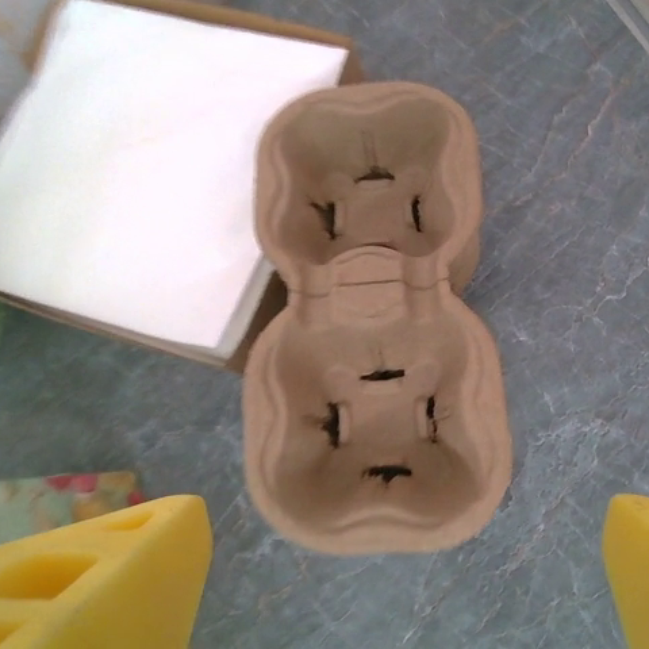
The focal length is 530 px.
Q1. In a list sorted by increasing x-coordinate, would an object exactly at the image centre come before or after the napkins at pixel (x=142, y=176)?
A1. after

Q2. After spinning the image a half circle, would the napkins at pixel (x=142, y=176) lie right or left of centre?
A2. right

